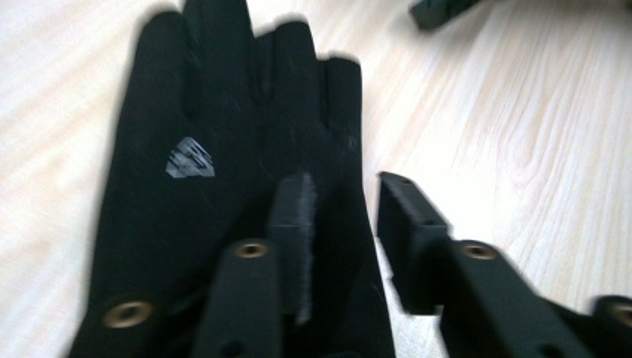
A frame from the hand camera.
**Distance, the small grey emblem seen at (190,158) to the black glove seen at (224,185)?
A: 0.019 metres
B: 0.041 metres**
A

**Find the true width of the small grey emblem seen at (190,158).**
0.016 metres

